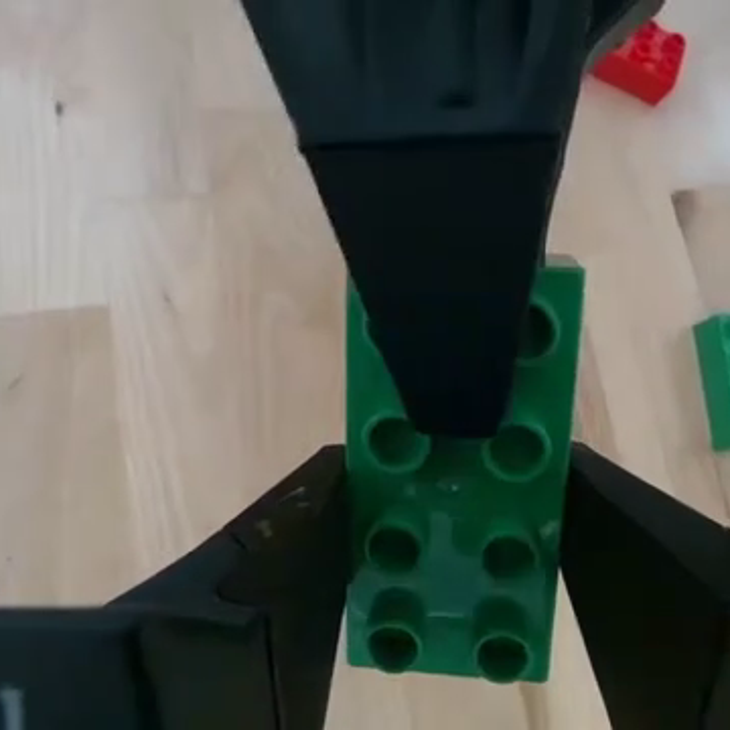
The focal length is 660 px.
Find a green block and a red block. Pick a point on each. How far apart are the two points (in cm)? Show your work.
Green block: pixel (457, 497), depth ≈ 9.4 cm
Red block: pixel (637, 67), depth ≈ 34.0 cm
Gap in the image plane ≈ 21.4 cm
Depth gap = 34.0 − 9.4 = 24.6 cm
Total distance = √(gap in the image plane² + depth gap²) = √(21.4² + 24.6²) = 32.6 cm
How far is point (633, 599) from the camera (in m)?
0.076
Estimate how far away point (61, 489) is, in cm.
24.2
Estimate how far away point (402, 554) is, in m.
0.097
